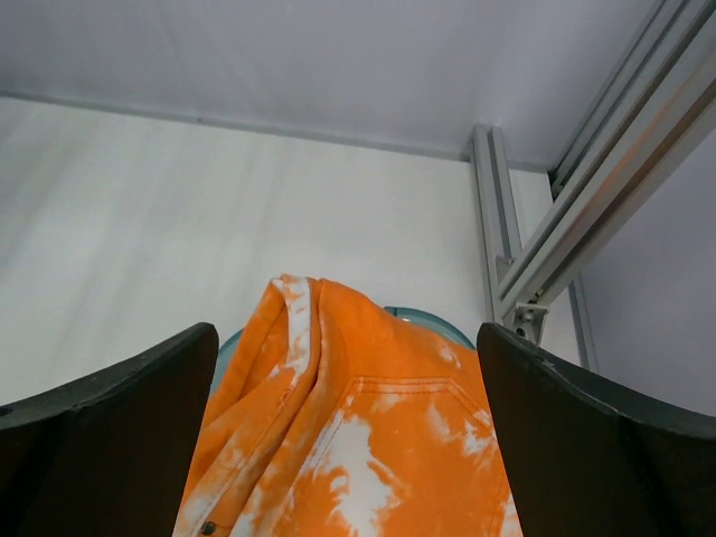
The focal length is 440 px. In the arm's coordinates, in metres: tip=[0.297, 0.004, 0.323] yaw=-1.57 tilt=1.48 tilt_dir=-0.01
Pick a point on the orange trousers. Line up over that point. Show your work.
Orange trousers: at (347, 425)
Going straight down, the gripper lands at: (330, 440)
Gap right in the picture ≈ 0.010 m
Gap up in the picture ≈ 0.009 m
Picture right, in the arm's axes = (cos(yaw), sin(yaw)) = (cos(-1.57), sin(-1.57)) = (0.001, -1.000)
Picture up, in the arm's axes = (-sin(yaw), cos(yaw)) = (1.000, 0.001)
Move = gap right * picture right + gap up * picture up = 0.010 * (0.001, -1.000) + 0.009 * (1.000, 0.001) = (0.009, -0.010) m
Target = tip + move = (0.297, 0.004) + (0.009, -0.010) = (0.306, -0.006) m
Distance to move = sqrt(0.009^2 + (-0.010)^2) = 0.013 m
Lined up before moving (within 0.02 m)? 0.013 < 0.02, so yes
